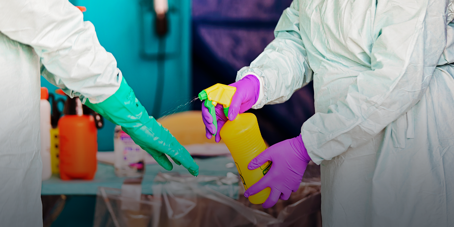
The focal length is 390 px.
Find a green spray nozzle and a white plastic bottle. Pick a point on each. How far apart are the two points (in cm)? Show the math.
Green spray nozzle: at (217, 98), depth ≈ 81.4 cm
White plastic bottle: at (45, 134), depth ≈ 109.1 cm
Gap in the image plane ≈ 50.0 cm
Depth gap = 109.1 - 81.4 = 27.7 cm
Straight-line distance = √(gap in the image plane² + depth gap²) = √(50.0² + 27.7²) = 57.2 cm
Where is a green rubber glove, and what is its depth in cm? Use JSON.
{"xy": [143, 128], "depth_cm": 79.7}
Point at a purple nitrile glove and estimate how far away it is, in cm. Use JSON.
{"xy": [280, 170], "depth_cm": 79.1}
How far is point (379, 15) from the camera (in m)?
0.718
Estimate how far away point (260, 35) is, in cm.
136.9
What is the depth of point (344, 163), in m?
0.757
